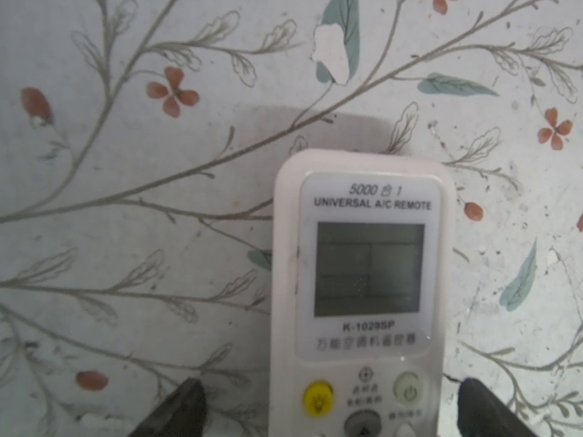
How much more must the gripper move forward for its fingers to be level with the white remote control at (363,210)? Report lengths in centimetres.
The white remote control at (363,210): 1.2 centimetres.

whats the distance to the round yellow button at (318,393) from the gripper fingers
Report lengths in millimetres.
Close to 17 millimetres.

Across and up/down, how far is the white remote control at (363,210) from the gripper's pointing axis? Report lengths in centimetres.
Move 0.9 centimetres right and 5.2 centimetres up.

